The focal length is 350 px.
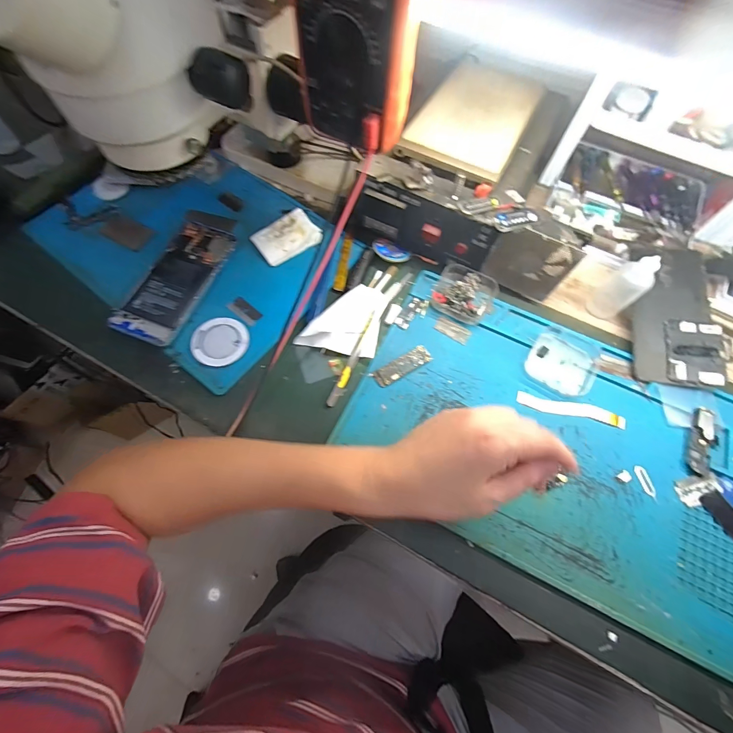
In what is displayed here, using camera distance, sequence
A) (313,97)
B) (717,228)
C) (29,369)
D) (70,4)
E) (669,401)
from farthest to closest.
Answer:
1. (29,369)
2. (717,228)
3. (669,401)
4. (313,97)
5. (70,4)

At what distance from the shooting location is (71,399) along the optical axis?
0.99m

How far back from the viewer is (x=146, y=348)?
0.35 meters

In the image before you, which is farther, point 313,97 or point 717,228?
point 717,228

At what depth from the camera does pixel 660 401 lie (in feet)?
1.19

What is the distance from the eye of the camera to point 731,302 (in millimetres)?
417

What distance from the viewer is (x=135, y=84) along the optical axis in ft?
0.72

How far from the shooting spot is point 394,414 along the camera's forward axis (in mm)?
347

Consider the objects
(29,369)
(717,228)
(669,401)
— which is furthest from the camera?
(29,369)

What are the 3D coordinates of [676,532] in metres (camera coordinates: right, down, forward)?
(0.268, 0.144, 0.318)

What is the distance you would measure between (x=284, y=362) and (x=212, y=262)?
0.15m

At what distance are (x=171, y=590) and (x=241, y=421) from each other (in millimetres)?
994

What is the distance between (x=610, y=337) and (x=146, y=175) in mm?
486

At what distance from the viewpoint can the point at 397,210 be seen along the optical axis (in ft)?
1.23

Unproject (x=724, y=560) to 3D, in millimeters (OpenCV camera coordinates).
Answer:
(300, 162, 311)

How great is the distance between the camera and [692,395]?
14.44 inches

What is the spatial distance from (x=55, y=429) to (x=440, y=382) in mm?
1184

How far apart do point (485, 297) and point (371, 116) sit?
0.22 metres

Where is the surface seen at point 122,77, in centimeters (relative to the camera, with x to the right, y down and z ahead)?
(-15.7, -18.6, 21.4)

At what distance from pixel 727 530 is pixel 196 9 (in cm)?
57.8

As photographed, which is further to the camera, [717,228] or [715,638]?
[717,228]

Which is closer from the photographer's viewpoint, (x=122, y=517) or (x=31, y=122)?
(x=122, y=517)

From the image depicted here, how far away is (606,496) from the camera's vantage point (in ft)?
1.07
